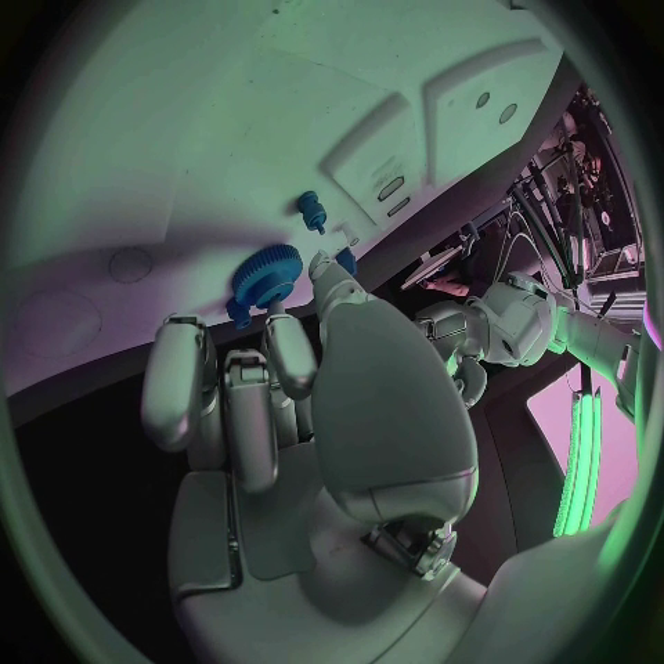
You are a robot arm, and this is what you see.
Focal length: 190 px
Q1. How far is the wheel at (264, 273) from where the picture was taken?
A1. I'd say 128 mm.

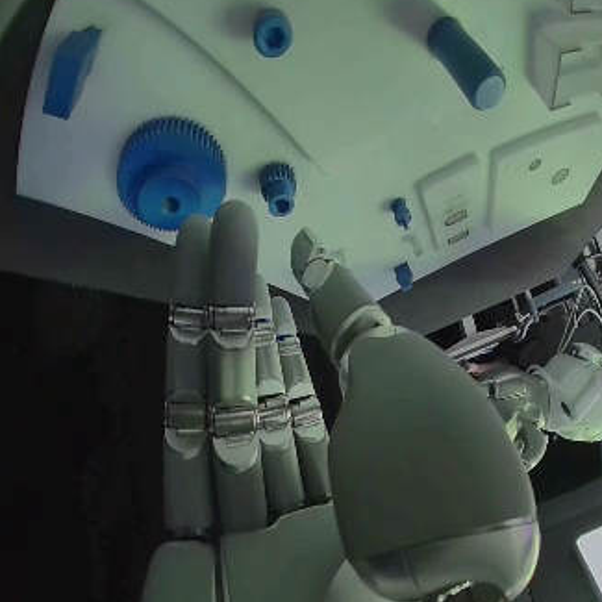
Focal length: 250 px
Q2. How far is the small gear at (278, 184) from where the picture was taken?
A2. I'd say 146 mm.

